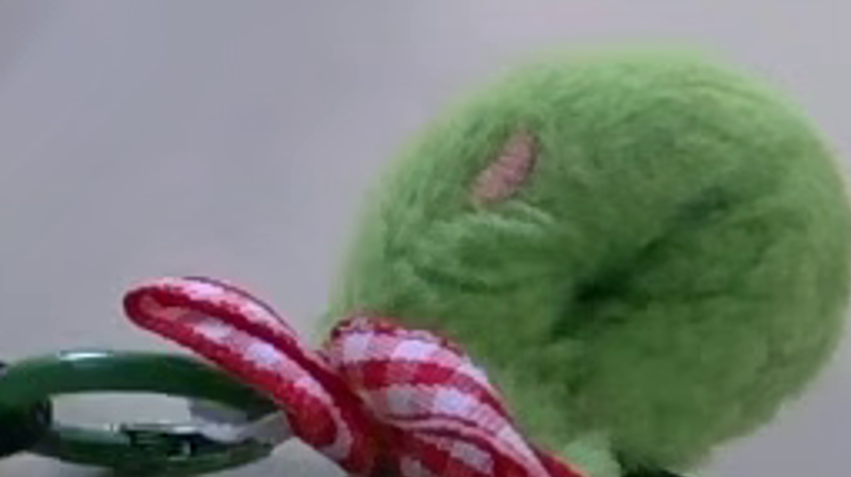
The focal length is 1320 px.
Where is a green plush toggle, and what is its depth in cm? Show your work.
Location: (632, 251)
Opposite edges: (435, 126), (815, 369)
Apparent size = sqrt((815 - 435)^2 + (369 - 126)^2) = 451 px
Actual size: about 3.3 cm
Distance from the camera = focal length * actual size / apparent size = 1320 * 3.3 / 451 = 9.7 cm
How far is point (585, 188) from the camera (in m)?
0.09
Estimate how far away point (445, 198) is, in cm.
9.2
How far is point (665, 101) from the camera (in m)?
0.09
